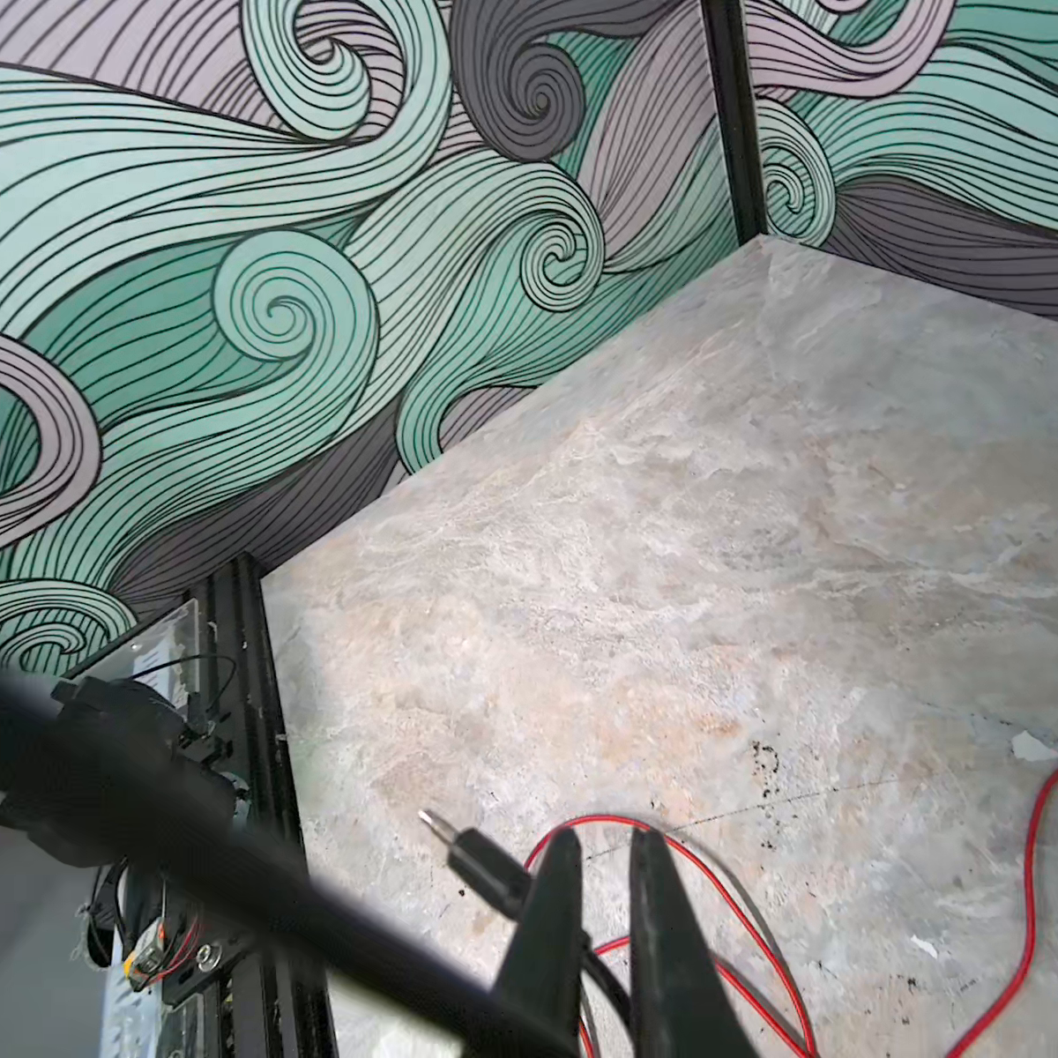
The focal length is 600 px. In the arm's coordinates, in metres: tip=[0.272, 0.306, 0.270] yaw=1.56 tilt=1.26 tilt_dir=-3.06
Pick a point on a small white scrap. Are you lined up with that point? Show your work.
Small white scrap: at (1029, 747)
Where the gripper would land if lowered vertically: (763, 1046)
Offset right in the picture ≈ 0.164 m
Offset up in the picture ≈ 0.111 m
Picture right, in the arm's axes = (cos(yaw), sin(yaw)) = (cos(1.56), sin(1.56)) = (0.011, 1.000)
Picture up, in the arm's axes = (-sin(yaw), cos(yaw)) = (-1.000, 0.011)
Move = offset right × picture right + offset up × picture up = 0.164 × (0.011, 1.000) + 0.111 × (-1.000, 0.011) = (-0.109, 0.165) m
Target = tip + move = (0.272, 0.306) + (-0.109, 0.165) = (0.163, 0.471) m
Length of the move = √((-0.109)² + 0.165²) = 0.198 m
Lined up (within 0.02 m)? 0.198 ≥ 0.02, so no
